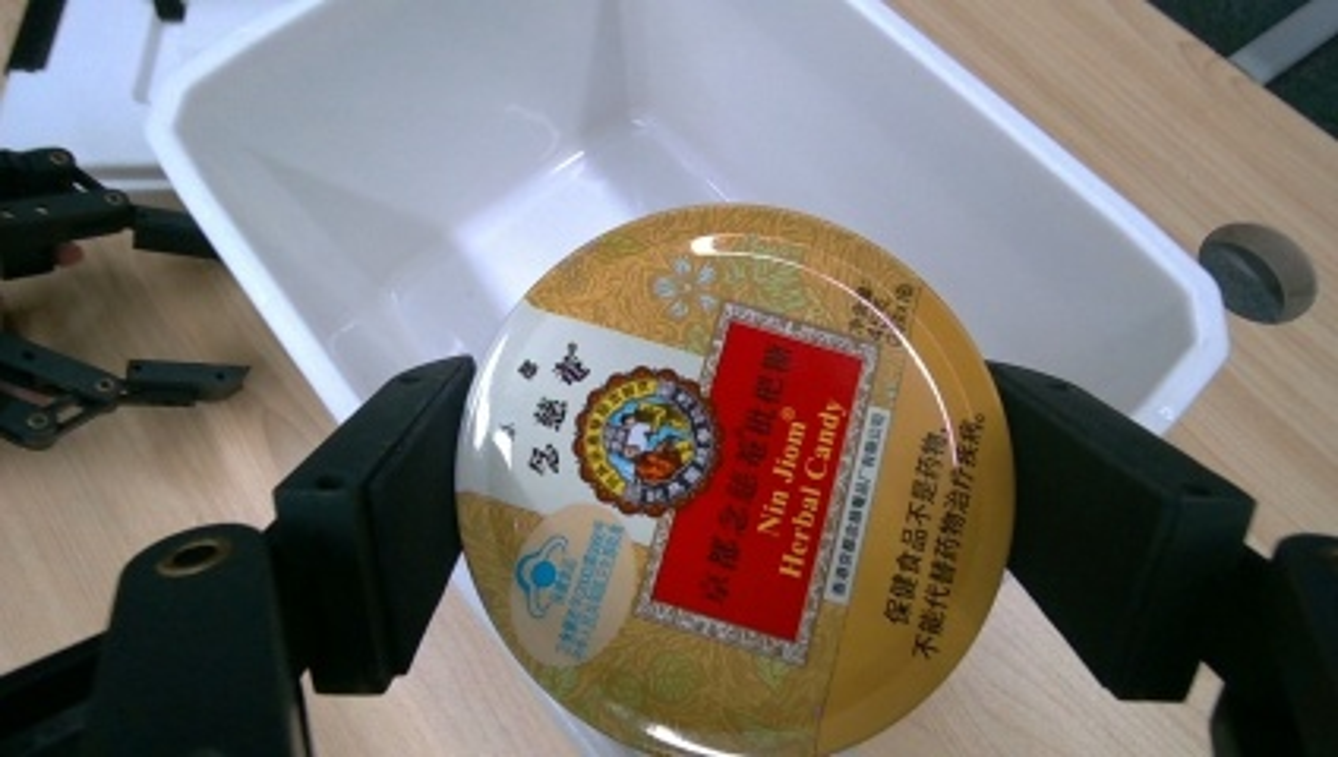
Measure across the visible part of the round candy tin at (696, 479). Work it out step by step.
Real size ≈ 6.8 cm
Endpoints: (459, 479), (1011, 479)
Size in pixels = 1011 - 459 = 552 px
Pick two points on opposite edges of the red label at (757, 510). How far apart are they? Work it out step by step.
Real size ≈ 3.5 cm
Endpoints: (726, 619), (807, 340)
Size in pixels = √((807 - 726)² + (619 - 340)²) = 291 px
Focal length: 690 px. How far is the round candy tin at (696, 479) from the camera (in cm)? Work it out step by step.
Depth = focal length × real size / size in pixels = 690 × 6.8 / 552 = 8.5 cm
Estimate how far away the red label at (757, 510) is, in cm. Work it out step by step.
Depth = focal length × real size / size in pixels = 690 × 3.5 / 291 = 8.3 cm
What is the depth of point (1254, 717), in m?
0.063
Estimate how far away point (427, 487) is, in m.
0.079
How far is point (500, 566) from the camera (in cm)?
8.3
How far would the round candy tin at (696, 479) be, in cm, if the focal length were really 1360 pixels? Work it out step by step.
Depth = focal length × real size / size in pixels = 1360 × 6.8 / 552 = 16.8 cm
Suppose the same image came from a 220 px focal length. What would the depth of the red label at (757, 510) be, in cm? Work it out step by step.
Depth = focal length × real size / size in pixels = 220 × 3.5 / 291 = 2.6 cm
